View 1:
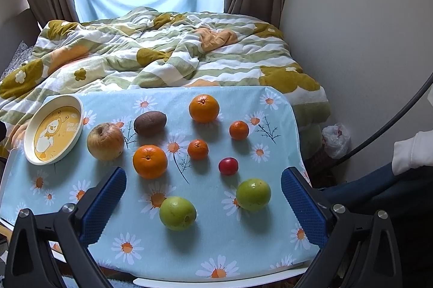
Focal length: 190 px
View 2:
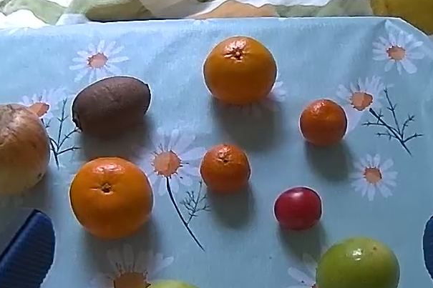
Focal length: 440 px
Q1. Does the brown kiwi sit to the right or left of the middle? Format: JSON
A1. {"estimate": "left"}

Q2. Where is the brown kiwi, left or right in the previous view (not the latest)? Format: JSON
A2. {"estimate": "left"}

